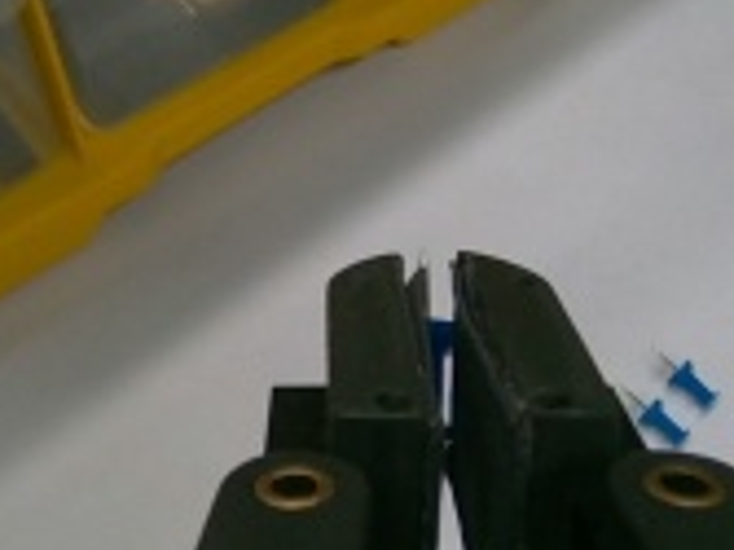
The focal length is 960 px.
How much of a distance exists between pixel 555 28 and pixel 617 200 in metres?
0.085

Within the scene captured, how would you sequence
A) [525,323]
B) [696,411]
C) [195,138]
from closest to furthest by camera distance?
[525,323] < [696,411] < [195,138]

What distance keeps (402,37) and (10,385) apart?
0.185 meters

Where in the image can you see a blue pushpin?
(441, 349)

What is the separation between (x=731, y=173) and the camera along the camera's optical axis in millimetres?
329

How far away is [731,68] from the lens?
359mm

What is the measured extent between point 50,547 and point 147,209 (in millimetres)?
114

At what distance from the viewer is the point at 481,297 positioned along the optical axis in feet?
0.320

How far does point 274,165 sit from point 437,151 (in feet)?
0.184

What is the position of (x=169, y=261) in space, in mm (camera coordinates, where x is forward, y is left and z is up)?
(299, 63, 4)

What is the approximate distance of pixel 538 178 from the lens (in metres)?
0.325

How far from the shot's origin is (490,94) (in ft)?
1.137

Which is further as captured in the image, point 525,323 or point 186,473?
point 186,473

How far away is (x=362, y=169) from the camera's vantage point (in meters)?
0.324

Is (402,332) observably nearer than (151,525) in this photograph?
Yes

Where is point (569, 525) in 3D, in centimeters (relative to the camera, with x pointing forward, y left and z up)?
(8.0, -1.7, -2.1)

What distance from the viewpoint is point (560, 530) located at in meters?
0.080

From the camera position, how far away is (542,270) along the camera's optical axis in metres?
0.303
